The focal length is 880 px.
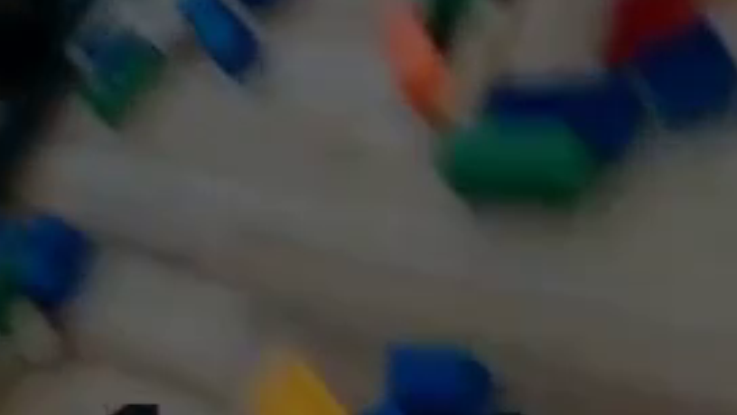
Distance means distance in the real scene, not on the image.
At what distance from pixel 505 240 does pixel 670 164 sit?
0.242 ft

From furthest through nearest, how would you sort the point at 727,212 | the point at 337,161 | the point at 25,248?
the point at 25,248 > the point at 337,161 > the point at 727,212

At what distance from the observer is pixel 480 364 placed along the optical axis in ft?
1.177

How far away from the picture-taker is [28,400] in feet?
1.707

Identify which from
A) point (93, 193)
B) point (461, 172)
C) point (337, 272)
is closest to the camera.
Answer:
point (461, 172)

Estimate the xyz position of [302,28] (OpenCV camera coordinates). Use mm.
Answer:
(-45, -114, 580)

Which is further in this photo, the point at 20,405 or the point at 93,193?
the point at 93,193

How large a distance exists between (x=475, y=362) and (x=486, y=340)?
3.1 centimetres

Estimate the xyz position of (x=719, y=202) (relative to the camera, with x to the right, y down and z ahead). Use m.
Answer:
(0.135, -0.001, 0.366)

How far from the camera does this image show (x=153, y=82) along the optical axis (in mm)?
646

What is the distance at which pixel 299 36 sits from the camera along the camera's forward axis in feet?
1.890

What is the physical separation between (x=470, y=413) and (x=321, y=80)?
25.6cm

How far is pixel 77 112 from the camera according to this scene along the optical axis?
0.684 m

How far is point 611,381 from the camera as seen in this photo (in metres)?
0.346

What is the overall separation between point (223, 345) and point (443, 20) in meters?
0.203

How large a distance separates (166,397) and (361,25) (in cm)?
25.0

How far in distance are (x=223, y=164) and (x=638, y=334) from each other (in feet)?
0.934

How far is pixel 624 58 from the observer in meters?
0.407

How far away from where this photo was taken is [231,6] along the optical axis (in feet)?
2.085

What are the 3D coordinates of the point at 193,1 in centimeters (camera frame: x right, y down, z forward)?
(-12.2, -14.1, 61.1)

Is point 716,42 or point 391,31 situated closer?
point 716,42

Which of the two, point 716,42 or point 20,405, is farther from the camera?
point 20,405

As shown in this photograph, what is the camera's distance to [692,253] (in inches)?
14.12
